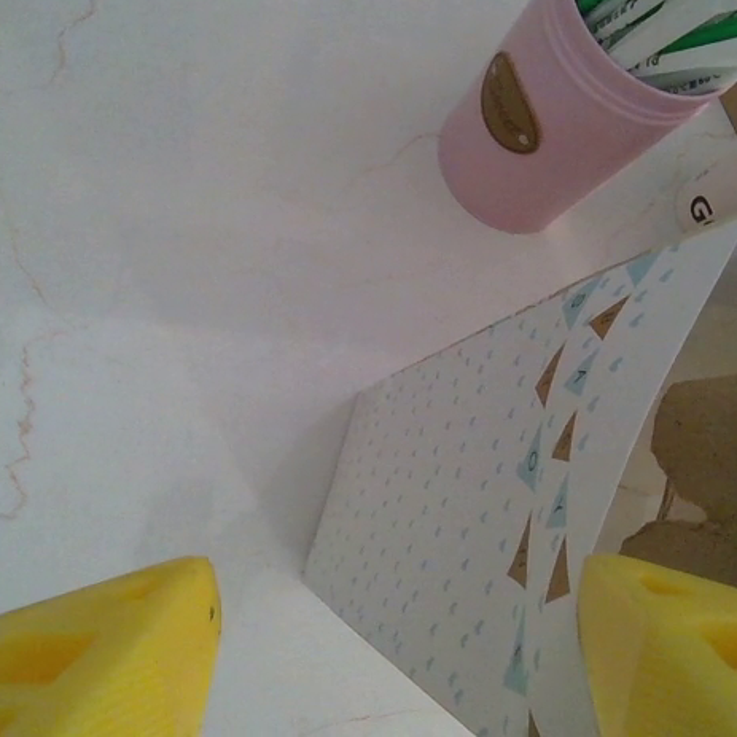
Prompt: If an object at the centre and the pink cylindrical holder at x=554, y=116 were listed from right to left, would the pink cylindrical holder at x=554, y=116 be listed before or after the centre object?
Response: Before

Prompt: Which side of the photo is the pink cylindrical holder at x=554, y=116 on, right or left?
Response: Right

